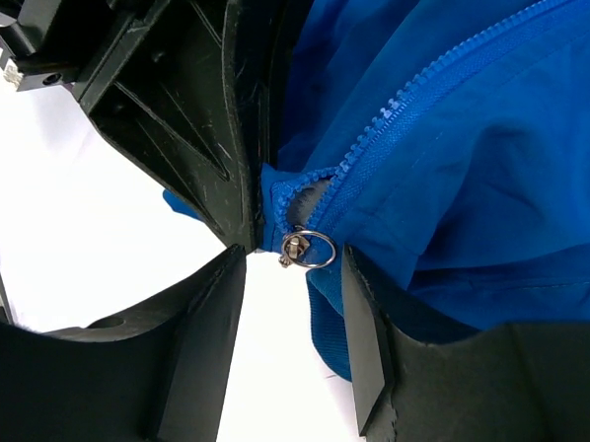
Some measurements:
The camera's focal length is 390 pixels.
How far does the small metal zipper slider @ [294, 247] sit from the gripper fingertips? 0.9 cm
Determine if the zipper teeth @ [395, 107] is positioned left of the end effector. no
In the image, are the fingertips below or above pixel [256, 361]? above
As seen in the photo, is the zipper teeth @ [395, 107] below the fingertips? no
